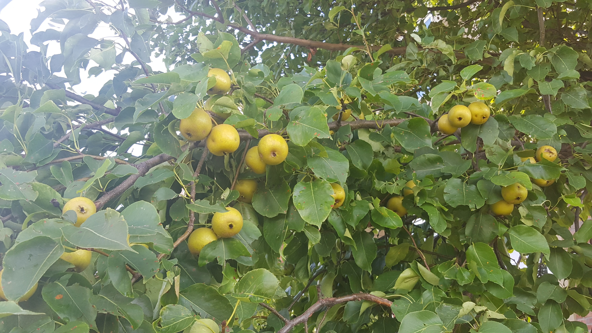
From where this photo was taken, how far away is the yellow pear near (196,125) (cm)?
55 cm
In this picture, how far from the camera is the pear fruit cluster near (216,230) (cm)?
55 cm
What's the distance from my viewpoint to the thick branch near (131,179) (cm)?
54 cm
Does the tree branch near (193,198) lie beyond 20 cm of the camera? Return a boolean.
true
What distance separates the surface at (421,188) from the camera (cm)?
73 cm
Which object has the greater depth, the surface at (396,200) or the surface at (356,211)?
the surface at (396,200)
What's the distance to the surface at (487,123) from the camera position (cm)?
75 cm
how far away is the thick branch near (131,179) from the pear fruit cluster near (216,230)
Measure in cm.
13 cm
